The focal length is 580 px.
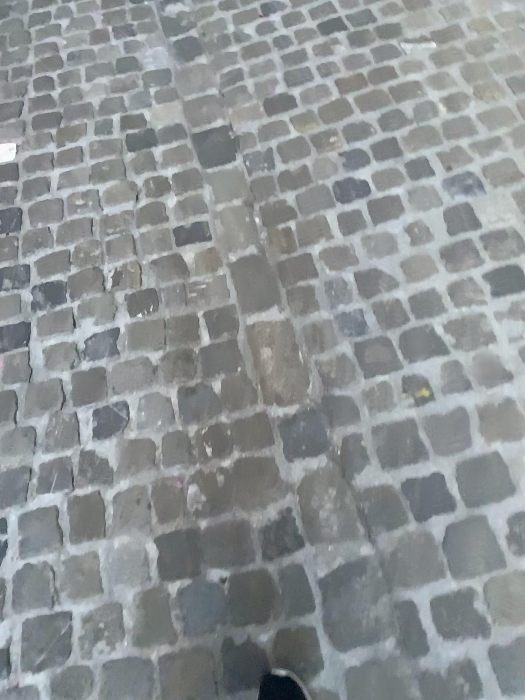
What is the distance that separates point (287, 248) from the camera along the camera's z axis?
152 centimetres

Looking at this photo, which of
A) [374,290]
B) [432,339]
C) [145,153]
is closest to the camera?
[432,339]

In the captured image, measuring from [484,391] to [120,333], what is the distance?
86 cm

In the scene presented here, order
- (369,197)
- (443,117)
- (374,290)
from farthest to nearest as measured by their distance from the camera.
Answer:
(443,117)
(369,197)
(374,290)

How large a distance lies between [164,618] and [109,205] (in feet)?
3.70

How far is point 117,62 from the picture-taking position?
206 centimetres

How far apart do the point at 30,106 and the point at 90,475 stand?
138 centimetres

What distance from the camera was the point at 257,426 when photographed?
1283 mm

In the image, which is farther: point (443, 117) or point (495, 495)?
point (443, 117)

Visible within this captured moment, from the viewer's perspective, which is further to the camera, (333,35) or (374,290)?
(333,35)

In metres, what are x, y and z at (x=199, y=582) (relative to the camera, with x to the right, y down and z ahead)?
(-0.12, 0.46, 1.12)

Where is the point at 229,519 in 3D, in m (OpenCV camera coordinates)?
(-0.06, 0.36, 1.18)

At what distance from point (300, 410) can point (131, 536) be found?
1.46 ft

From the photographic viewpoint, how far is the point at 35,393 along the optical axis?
54.2 inches

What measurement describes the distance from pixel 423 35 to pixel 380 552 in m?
1.62

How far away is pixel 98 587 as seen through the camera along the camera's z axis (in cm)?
113

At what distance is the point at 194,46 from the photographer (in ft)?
6.77

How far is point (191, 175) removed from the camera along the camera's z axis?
5.64 feet

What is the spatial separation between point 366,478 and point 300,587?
9.8 inches

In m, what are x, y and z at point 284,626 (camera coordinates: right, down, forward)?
(0.04, 0.52, 1.06)

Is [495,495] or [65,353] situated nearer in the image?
[495,495]

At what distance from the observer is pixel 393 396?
1.27m

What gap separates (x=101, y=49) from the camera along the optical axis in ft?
6.93
